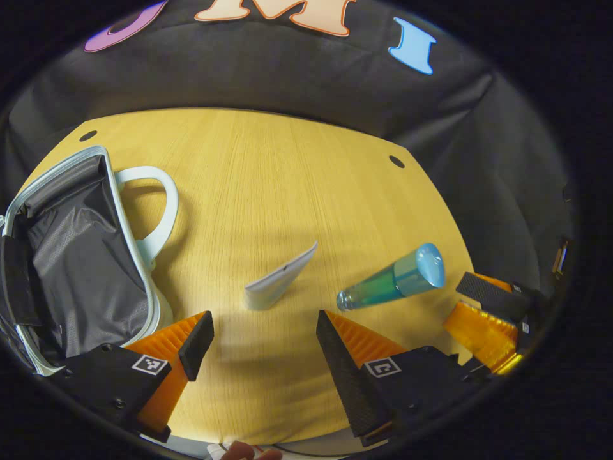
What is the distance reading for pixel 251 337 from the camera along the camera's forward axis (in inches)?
6.88

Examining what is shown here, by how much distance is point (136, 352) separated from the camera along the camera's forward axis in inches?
2.08

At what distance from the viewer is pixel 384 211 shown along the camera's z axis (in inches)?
14.10

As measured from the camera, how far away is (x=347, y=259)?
0.270 metres

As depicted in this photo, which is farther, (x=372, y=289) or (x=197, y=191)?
(x=197, y=191)

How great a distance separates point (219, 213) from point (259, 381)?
23.0 centimetres

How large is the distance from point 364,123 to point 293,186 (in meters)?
0.338

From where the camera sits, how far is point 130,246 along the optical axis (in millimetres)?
118

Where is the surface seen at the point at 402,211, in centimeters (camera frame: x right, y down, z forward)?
(19.2, -4.0, 37.2)

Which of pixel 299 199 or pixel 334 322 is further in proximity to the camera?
pixel 299 199

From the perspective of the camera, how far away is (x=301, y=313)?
20.8 centimetres

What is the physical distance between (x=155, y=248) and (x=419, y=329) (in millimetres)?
353

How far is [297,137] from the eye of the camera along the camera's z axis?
40.5 centimetres

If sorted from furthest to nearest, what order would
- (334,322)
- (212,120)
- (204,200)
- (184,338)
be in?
(212,120) > (204,200) > (334,322) > (184,338)

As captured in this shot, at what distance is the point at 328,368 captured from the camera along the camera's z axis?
172 millimetres

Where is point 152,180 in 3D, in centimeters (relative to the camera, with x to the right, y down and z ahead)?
(-22.2, -8.7, 23.1)

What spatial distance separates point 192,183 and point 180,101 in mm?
331

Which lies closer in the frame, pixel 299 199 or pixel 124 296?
pixel 124 296

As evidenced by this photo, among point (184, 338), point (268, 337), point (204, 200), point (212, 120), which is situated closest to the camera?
point (184, 338)

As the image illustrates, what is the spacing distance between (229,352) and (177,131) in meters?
0.432

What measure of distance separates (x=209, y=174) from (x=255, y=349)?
0.275 meters

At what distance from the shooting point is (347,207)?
13.05 inches

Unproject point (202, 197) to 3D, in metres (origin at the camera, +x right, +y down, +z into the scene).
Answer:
(-0.140, -0.051, 0.248)
